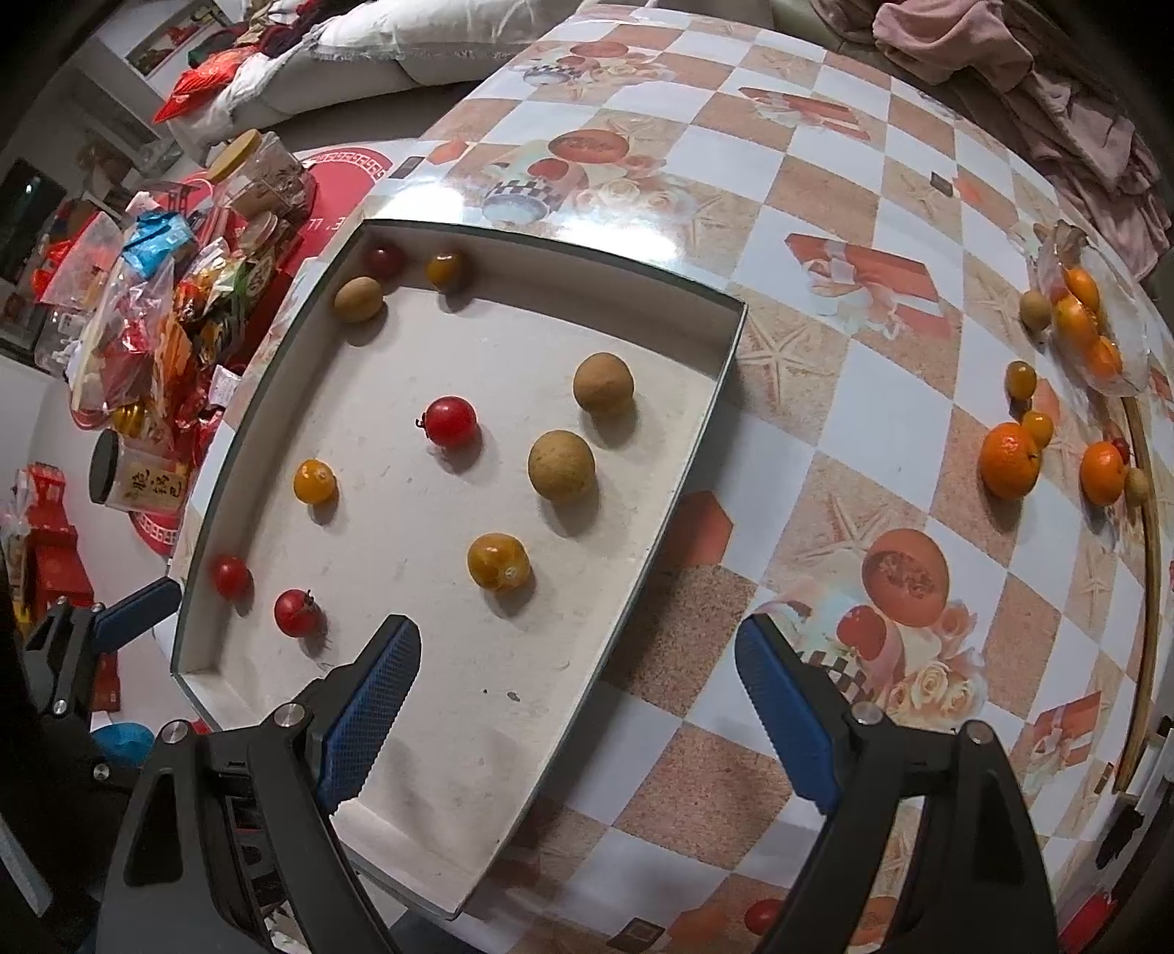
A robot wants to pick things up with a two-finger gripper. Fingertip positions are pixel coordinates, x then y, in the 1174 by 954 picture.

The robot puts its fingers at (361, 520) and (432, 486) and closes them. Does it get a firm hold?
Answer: No

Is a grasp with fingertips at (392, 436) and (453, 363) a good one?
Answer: No

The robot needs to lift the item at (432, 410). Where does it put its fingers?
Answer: [[425, 467], [488, 388]]

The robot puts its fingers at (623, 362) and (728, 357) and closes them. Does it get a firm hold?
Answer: No

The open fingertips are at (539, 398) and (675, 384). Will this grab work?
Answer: Yes

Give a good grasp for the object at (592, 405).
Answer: [[555, 407], [658, 382]]

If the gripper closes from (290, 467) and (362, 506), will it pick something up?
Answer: Yes

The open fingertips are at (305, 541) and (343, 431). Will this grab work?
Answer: Yes

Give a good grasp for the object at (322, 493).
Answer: [[311, 527], [335, 443]]

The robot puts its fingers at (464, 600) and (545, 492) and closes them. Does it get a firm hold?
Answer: No

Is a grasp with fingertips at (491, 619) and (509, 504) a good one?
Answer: Yes

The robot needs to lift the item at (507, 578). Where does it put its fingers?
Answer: [[500, 617], [512, 509]]

